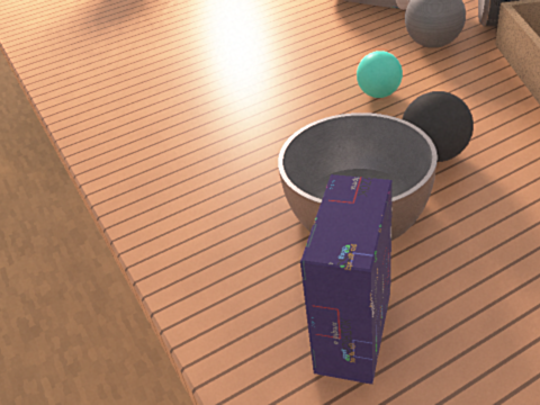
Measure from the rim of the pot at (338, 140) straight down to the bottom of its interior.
about 4.2 cm

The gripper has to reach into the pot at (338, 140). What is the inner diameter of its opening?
about 9.8 cm

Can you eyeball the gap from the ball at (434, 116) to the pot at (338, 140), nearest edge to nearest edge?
about 0.6 cm

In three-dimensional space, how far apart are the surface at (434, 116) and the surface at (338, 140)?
about 7.1 cm

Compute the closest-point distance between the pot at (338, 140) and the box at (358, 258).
about 2.4 cm

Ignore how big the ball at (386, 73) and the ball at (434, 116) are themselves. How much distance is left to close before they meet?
about 5.5 cm

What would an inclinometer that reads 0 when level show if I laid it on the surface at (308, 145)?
about 84°

